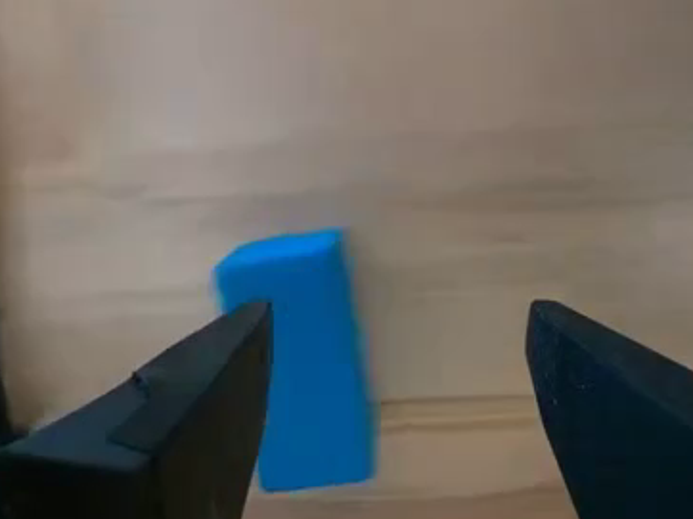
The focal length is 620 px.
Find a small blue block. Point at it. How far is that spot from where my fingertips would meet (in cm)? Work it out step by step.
Where the fingertips would meet: at (412, 332), depth ≈ 11.0 cm
Small blue block: at (288, 269), depth ≈ 16.3 cm
Forward = object depth - fingertip depth = 16.3 - 11.0 = 5.3 cm
Right of the fingertips ≈ -2.8 cm
Down from the fingertips ≈ -0.7 cm
Distance = sqrt(forward^2 + right^2 + down^2) = sqrt(5.3^2 + (-2.8)^2 + (-0.7)^2) = 6.0 cm
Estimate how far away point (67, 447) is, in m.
0.058
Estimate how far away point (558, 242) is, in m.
0.173
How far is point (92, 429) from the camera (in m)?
0.062
